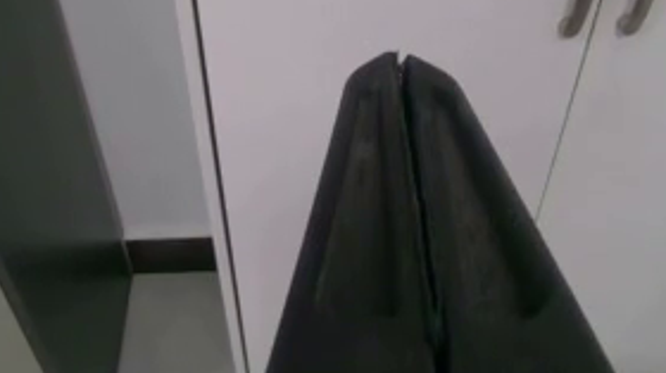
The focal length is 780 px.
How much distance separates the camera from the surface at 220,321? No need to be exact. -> 38 inches.
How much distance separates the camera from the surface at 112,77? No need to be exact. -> 31 inches.
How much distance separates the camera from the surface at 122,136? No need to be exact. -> 34 inches.
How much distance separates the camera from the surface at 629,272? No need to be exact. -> 26 inches.
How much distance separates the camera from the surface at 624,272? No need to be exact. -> 26 inches.
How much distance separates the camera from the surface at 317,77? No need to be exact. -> 19 inches.
